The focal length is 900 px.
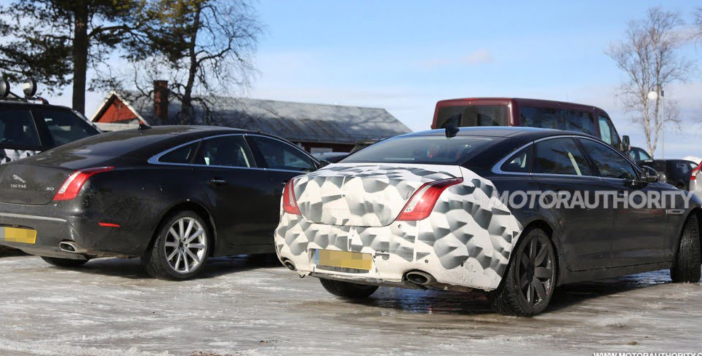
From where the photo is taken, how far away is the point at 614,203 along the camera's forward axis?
25.6ft

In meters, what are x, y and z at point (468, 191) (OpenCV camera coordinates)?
(0.82, 0.10, 6.26)

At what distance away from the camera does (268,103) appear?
2133 inches

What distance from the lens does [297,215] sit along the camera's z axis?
6825mm

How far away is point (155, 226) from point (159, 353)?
3.19 metres

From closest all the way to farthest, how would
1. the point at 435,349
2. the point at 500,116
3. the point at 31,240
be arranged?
the point at 435,349 → the point at 31,240 → the point at 500,116

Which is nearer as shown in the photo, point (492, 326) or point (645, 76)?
point (492, 326)

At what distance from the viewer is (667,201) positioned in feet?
28.3

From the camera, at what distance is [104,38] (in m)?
29.7

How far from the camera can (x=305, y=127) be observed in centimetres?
5165

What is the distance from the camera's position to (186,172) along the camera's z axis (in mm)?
8679

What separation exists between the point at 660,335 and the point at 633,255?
1977 millimetres

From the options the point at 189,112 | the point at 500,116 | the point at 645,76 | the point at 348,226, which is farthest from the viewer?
the point at 645,76

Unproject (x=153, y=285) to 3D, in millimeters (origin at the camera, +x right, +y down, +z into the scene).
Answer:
(-1823, 985, 8323)

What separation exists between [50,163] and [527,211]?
4443mm

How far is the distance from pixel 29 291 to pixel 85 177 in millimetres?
1087

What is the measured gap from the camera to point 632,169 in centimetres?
848

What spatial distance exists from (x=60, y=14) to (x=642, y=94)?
143 feet

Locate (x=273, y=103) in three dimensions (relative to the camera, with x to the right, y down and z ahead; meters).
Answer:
(-4.70, -4.53, 54.55)

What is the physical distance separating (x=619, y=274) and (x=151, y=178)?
428 cm

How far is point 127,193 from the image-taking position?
8125 mm

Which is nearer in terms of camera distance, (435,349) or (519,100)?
(435,349)

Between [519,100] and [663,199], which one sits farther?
[519,100]
